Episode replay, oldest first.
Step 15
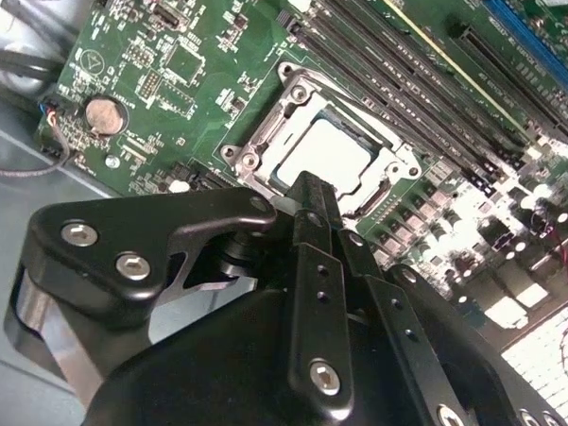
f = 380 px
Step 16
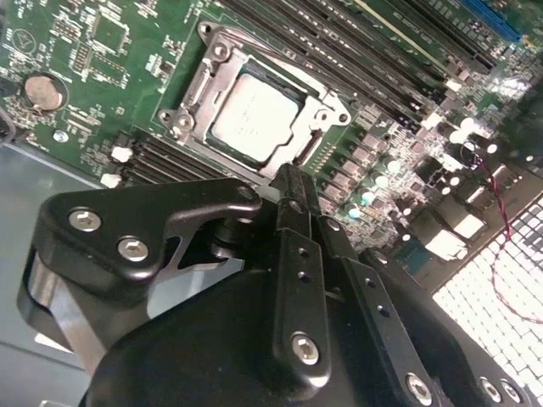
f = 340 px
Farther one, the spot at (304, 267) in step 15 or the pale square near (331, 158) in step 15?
The pale square near (331, 158) in step 15.
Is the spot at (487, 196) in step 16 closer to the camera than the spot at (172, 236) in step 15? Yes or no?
No.
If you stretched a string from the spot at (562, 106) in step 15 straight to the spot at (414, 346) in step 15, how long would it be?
About 20.3 cm.
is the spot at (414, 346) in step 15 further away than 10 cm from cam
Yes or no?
No.
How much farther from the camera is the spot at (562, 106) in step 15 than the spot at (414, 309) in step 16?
10.9 cm.
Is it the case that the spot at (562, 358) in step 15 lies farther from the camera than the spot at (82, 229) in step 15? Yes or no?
Yes.
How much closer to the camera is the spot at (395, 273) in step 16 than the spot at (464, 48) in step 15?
8.1 cm.
